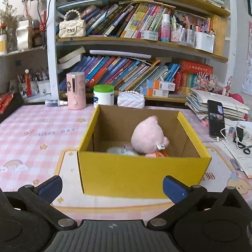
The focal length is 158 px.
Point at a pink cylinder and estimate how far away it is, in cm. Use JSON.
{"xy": [75, 90], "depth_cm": 64.8}
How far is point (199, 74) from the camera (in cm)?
74.7
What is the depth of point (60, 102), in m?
0.73
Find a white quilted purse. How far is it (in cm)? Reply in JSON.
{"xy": [131, 100], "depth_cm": 69.1}
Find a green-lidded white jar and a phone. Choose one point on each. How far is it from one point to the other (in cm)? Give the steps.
Green-lidded white jar: at (104, 94), depth ≈ 65.3 cm
Phone: at (216, 118), depth ≈ 52.6 cm
Difference in the image plane ≈ 46.5 cm
Depth difference = 65.3 − 52.6 = 12.7 cm
Total distance = √(difference in the image plane² + depth difference²) = √(46.5² + 12.7²) = 48.2 cm
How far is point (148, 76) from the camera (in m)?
0.78
